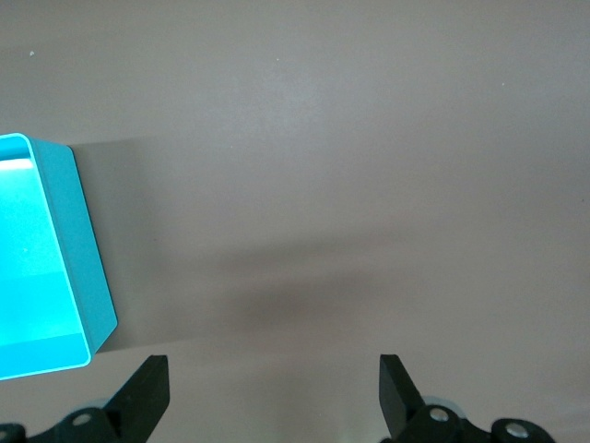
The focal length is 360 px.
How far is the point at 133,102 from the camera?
0.53 meters

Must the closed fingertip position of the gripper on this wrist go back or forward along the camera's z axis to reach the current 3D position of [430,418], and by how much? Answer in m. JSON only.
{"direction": "back", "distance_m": 0.062}

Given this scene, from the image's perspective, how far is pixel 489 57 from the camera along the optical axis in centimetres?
52.6

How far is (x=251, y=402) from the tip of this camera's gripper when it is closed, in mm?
531

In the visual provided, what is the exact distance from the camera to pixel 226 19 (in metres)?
0.51

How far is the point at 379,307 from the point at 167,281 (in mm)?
352

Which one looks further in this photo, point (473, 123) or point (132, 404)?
point (473, 123)

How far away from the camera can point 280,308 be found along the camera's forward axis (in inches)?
23.38

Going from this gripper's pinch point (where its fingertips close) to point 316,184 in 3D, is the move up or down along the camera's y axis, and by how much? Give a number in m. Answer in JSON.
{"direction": "up", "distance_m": 0.126}

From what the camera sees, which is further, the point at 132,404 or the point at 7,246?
the point at 7,246

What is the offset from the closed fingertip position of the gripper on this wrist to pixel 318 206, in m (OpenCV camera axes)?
(0.043, -0.092, 0.399)

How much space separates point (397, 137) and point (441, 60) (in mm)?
127

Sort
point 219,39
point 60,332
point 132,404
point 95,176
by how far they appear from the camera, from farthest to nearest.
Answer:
point 60,332
point 95,176
point 219,39
point 132,404

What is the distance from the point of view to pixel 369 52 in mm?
521

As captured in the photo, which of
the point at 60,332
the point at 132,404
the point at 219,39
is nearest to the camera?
the point at 132,404

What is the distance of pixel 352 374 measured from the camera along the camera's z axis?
2.034 feet

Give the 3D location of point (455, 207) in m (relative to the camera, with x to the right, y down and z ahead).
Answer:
(0.252, -0.029, 0.567)

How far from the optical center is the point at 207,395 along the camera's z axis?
24.49 inches

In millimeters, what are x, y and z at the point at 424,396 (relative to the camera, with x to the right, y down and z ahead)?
(225, 304, 631)

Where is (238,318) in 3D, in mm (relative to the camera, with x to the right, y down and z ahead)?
(-99, 156, 596)

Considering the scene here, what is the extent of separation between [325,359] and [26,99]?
620 millimetres

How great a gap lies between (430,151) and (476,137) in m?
0.07

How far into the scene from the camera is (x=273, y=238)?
1.874 ft

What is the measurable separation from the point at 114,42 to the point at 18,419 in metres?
0.65

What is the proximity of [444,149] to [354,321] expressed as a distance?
0.31m

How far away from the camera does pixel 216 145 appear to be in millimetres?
542
